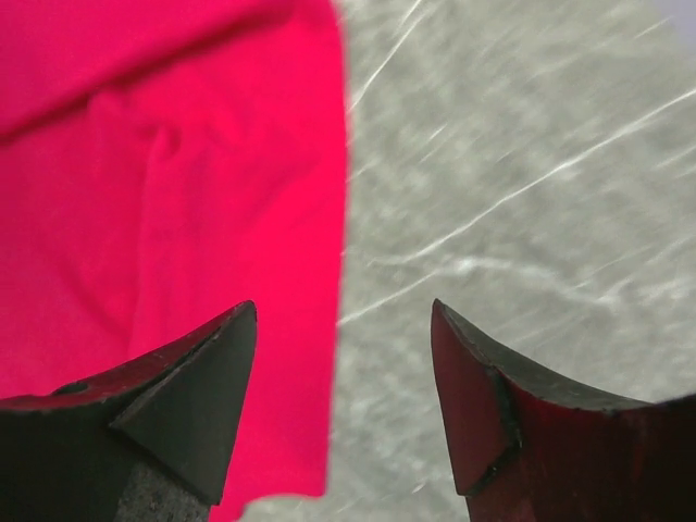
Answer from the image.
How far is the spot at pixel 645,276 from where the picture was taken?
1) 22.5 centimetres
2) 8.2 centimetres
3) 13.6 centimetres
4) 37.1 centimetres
4) 37.1 centimetres
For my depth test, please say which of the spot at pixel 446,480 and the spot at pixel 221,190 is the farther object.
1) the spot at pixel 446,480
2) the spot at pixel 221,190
1) the spot at pixel 446,480
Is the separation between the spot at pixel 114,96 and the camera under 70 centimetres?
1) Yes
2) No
1) Yes
